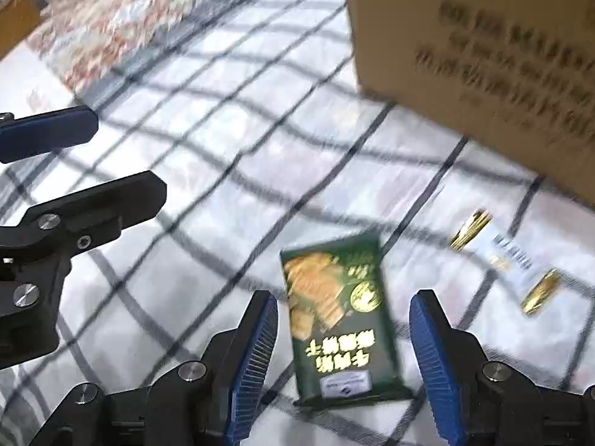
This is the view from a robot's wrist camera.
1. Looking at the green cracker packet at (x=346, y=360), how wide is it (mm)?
45 millimetres
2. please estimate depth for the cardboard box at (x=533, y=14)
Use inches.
5.3 inches
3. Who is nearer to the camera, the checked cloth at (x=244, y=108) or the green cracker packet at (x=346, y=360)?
the green cracker packet
